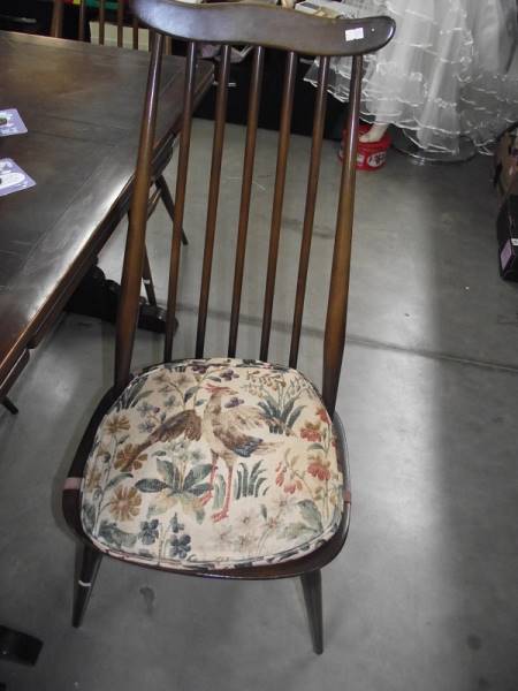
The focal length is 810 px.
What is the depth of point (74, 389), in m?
1.810
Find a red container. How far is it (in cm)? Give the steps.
Position in the image: (370, 151)
Edges: (340, 159), (389, 144)
Size in the image = sqrt((389 - 340)**2 + (159 - 144)**2) = 51 px
Physical size ~ 17.2 cm
Depth = focal length * physical size / size in the image = 810 * 17.2 / 51 = 273.2 cm
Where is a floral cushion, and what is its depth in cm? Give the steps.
Position in the image: (213, 467)
Edges: (82, 485), (335, 450)
Size in the image = sqrt((335 - 82)**2 + (485 - 450)**2) = 255 px
Physical size ~ 36.4 cm
Depth = focal length * physical size / size in the image = 810 * 36.4 / 255 = 115.6 cm
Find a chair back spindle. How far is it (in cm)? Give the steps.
Position in the image: (138, 227)
Edges: (117, 389), (159, 33)
Size in the image = sqrt((159 - 117)**2 + (389 - 33)**2) = 358 px
Physical size ~ 53.1 cm
Depth = focal length * physical size / size in the image = 810 * 53.1 / 358 = 120.1 cm
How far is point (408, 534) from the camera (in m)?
1.611
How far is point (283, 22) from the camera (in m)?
1.112
